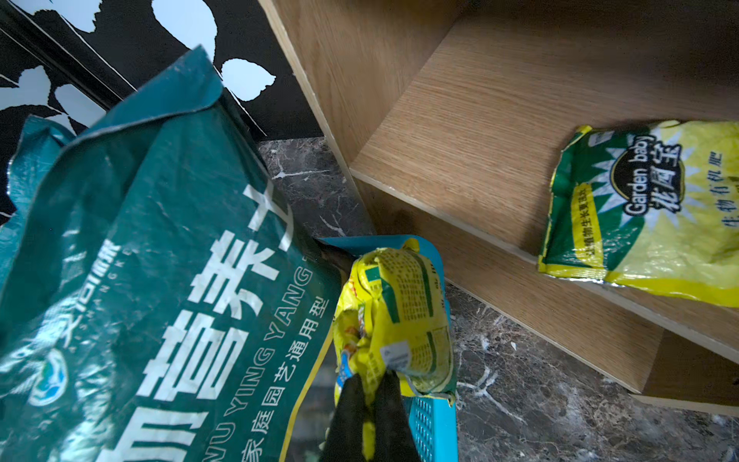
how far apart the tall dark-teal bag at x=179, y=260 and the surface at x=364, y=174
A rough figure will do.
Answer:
It comes to 16 centimeters.
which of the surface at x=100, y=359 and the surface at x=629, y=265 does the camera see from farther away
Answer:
The farther one is the surface at x=629, y=265.
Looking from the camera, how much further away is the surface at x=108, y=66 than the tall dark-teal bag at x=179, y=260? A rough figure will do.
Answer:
Approximately 37 centimeters.
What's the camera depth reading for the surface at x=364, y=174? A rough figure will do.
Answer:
23 centimeters or so.
